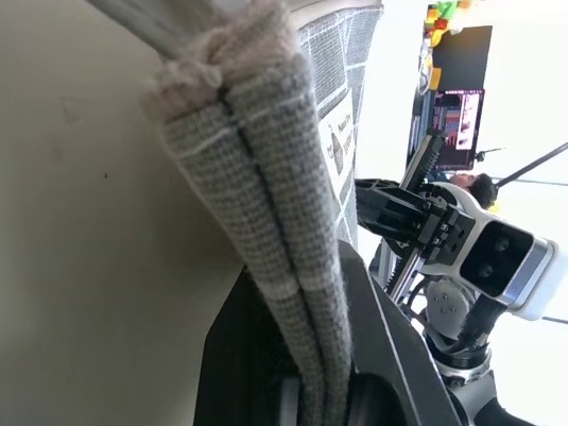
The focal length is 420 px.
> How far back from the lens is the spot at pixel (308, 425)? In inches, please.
2.5
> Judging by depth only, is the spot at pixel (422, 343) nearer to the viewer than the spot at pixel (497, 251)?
yes
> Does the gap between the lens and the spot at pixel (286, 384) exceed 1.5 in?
yes
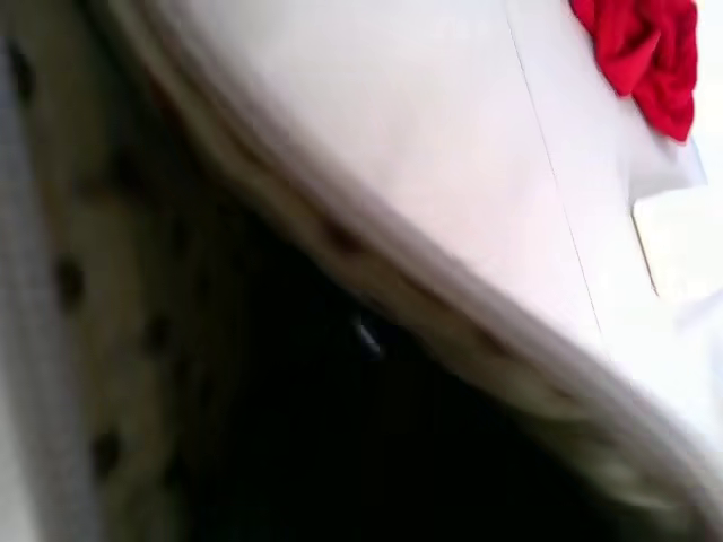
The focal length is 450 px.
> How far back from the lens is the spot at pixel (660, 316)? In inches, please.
15.9
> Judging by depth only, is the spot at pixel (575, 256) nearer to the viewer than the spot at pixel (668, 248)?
yes
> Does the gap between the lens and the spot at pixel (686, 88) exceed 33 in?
no
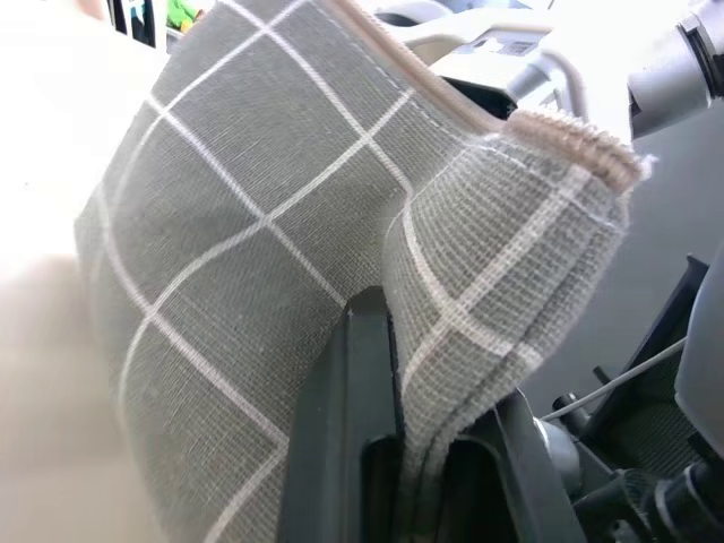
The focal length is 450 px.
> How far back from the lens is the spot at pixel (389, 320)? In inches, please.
2.9
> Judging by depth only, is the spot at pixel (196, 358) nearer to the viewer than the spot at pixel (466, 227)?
no
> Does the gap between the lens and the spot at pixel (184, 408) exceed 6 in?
no
